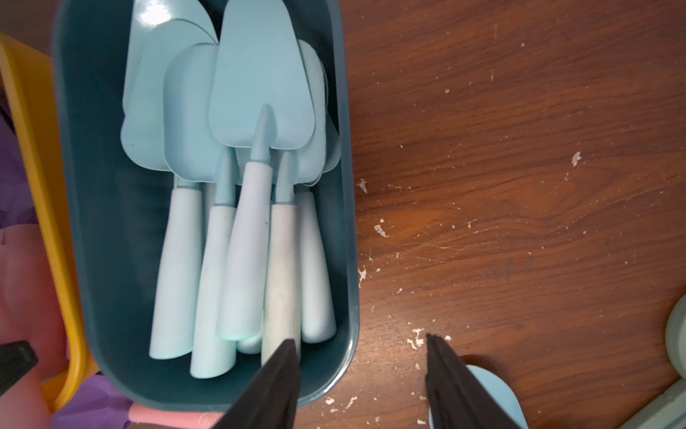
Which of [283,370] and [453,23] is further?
[453,23]

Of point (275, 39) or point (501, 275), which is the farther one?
point (501, 275)

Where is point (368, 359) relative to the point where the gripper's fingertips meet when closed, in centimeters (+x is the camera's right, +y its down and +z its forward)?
(1.4, 6.4, 11.2)

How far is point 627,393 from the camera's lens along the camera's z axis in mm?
195

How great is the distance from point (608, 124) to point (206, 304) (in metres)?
0.334

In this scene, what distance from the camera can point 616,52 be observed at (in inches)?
7.74

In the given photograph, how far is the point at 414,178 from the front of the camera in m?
0.203

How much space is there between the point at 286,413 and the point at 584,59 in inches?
12.04

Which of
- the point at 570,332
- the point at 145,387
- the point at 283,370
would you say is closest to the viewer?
the point at 283,370

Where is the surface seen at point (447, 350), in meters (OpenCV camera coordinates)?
(0.034, 0.043, 0.082)

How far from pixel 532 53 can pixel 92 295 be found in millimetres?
361

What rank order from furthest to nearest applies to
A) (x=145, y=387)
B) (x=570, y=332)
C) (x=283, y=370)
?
(x=570, y=332), (x=145, y=387), (x=283, y=370)

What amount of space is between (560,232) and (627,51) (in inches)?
5.85

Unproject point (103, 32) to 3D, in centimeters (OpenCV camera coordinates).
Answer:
(-15.4, -10.8, 15.1)

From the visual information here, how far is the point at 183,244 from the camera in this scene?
16.5 centimetres

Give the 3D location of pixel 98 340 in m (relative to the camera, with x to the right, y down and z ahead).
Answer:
(-0.156, 0.073, 0.150)

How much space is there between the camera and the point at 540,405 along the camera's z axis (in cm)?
20.0

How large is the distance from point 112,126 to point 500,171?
0.952ft

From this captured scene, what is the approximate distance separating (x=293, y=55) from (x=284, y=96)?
2.5cm

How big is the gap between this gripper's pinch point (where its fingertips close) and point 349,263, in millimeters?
52

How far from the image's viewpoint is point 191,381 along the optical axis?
0.516 ft

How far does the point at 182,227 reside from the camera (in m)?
0.166

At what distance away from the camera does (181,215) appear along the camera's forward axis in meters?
0.166

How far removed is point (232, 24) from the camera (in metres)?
0.156

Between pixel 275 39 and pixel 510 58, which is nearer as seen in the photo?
pixel 275 39

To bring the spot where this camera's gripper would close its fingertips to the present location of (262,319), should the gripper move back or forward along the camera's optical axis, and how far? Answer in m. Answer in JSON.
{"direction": "forward", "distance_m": 0.063}

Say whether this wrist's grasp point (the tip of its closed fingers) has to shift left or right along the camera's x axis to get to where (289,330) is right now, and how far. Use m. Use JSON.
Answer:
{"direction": "left", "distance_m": 0.043}
